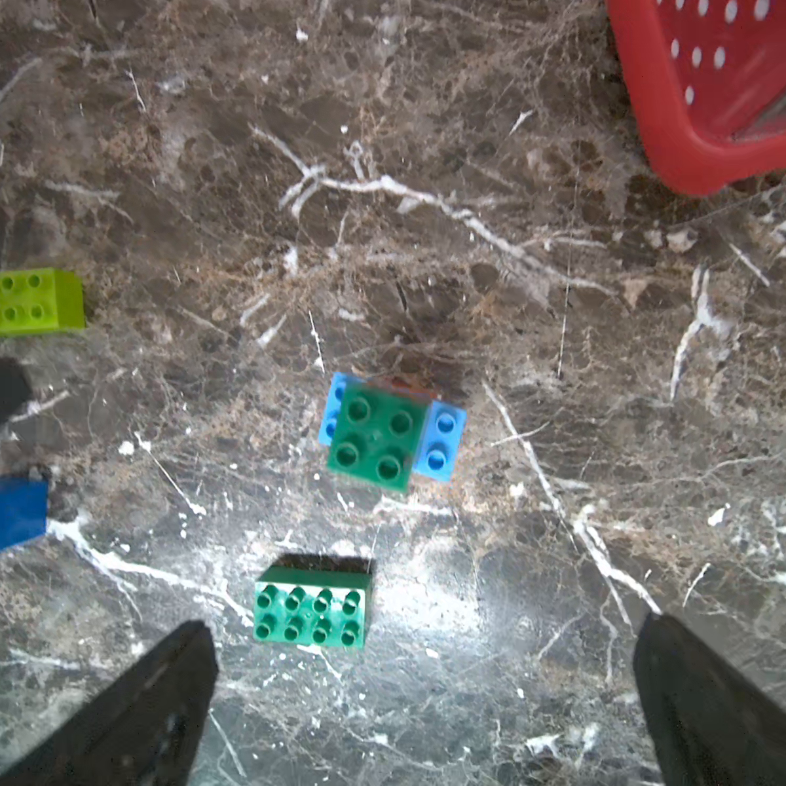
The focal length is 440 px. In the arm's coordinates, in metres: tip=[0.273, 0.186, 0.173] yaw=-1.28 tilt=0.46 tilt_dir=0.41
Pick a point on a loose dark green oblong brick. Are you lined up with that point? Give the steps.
Loose dark green oblong brick: at (314, 610)
Spot straight below the gripper: (447, 481)
Error right in the picture: about -0.074 m
Error up in the picture: about -0.065 m
Picture right, in the arm's axes = (cos(yaw), sin(yaw)) = (cos(-1.28), sin(-1.28)) = (0.287, -0.958)
Picture up, in the arm's axes = (-sin(yaw), cos(yaw)) = (0.958, 0.287)
Move = error right * picture right + error up * picture up = -0.074 * (0.287, -0.958) + (-0.065) * (0.958, 0.287) = (-0.084, 0.052) m
New position = tip + move = (0.273, 0.186) + (-0.084, 0.052) = (0.189, 0.238) m
Length of the move = sqrt((-0.084)^2 + 0.052^2) = 0.099 m
Lined up (within 0.02 m)? 0.099 >= 0.02, so no
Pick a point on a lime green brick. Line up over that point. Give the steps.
Lime green brick: at (15, 304)
Spot straight below the gripper: (447, 481)
Error right in the picture: about -0.247 m
Error up in the picture: about 0.095 m
Picture right, in the arm's axes = (cos(yaw), sin(yaw)) = (cos(-1.28), sin(-1.28)) = (0.287, -0.958)
Picture up, in the arm's axes = (-sin(yaw), cos(yaw)) = (0.958, 0.287)
Move = error right * picture right + error up * picture up = -0.247 * (0.287, -0.958) + 0.095 * (0.958, 0.287) = (0.020, 0.264) m
New position = tip + move = (0.273, 0.186) + (0.020, 0.264) = (0.293, 0.450) m
Length of the move = sqrt(0.020^2 + 0.264^2) = 0.265 m
Lined up already (within 0.02 m)? 0.265 >= 0.02, so no
